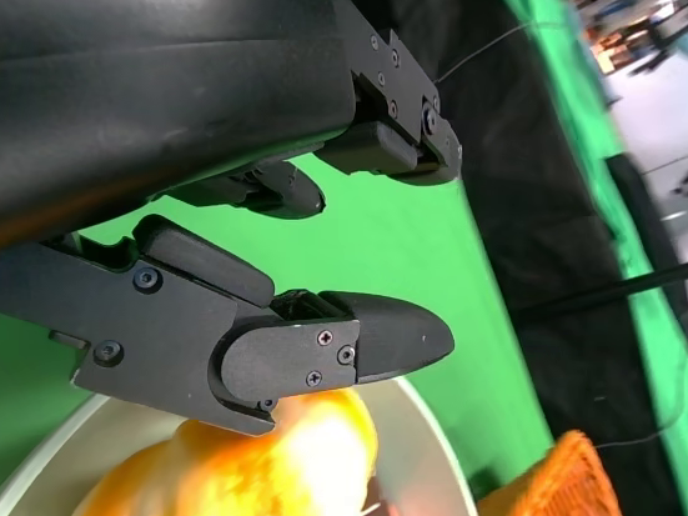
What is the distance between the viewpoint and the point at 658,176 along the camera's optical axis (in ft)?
4.849

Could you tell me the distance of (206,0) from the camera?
0.075 meters

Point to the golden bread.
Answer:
(247, 491)

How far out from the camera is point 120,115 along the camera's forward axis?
0.220ft

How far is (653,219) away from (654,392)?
46.1 centimetres

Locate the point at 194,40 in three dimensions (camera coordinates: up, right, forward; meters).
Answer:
(0.032, -0.022, 0.074)

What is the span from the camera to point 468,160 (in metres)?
0.828

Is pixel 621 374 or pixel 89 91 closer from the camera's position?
pixel 89 91

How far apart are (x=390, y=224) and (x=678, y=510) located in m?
0.688

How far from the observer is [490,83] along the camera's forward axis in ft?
2.570

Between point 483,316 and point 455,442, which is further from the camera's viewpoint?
point 483,316

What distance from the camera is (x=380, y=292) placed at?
367mm

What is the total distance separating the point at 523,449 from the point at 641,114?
142.8 cm

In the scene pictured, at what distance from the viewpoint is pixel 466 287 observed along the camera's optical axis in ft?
1.560

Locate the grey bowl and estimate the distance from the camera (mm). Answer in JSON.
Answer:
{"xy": [440, 491], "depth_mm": 235}

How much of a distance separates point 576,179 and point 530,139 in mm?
97

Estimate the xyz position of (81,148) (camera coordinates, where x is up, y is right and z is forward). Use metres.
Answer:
(0.014, -0.034, 0.065)

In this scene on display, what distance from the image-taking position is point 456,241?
0.495m
